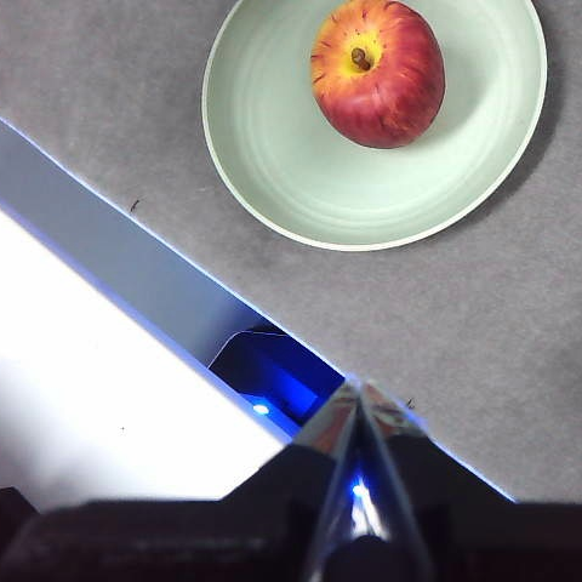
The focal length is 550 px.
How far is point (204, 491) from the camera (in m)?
0.321
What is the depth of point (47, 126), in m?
0.388
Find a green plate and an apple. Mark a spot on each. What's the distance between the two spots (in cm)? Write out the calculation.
Green plate: pixel (301, 170), depth: about 33.6 cm
Apple: pixel (376, 74), depth: about 26.5 cm
Difference in the image plane: about 5.4 cm
Depth difference = 33.6 - 26.5 = 7.1 cm
Total distance = sqrt(difference in the image plane^2 + depth difference^2) = sqrt(5.4^2 + 7.1^2) = 8.9 cm
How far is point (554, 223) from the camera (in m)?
0.305
